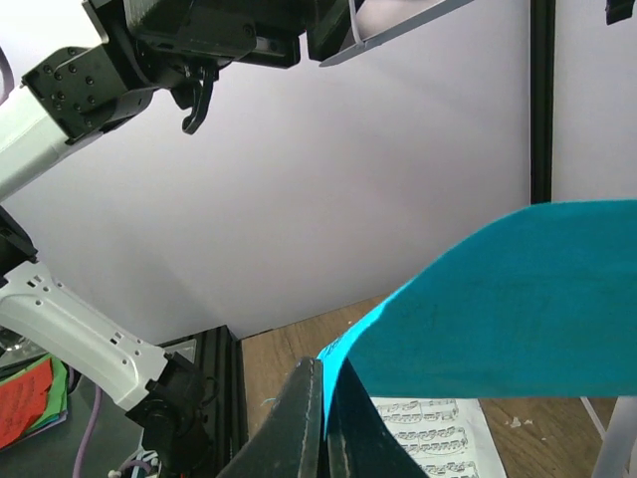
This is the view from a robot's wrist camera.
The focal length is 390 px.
The spot at <215, 37> lies at roughly 22.0cm from the camera.
Between the spot at <317, 140> and the spot at <347, 68>, the distance is 13.5cm.
The spot at <489, 296> appears at a camera distance of 14.0cm.
The spot at <557, 303> sits 14.5cm from the camera.
Measured from the camera, the spot at <317, 140> is 71.0cm away.
The range from the camera to the spot at <347, 68> is 67.5cm.
The picture puts the spot at <86, 148> at a depth of 63.5cm.
